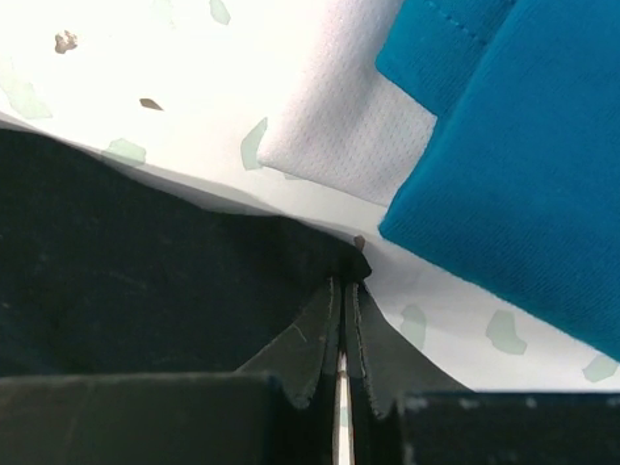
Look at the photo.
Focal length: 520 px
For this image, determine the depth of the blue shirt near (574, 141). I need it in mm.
around 73 millimeters

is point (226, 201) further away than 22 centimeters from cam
no

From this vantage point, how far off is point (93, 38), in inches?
around 4.9 inches

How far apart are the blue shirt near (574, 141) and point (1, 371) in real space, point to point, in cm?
around 20.2 centimeters

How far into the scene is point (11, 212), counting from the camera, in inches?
around 6.2 inches

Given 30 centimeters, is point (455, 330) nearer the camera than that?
yes

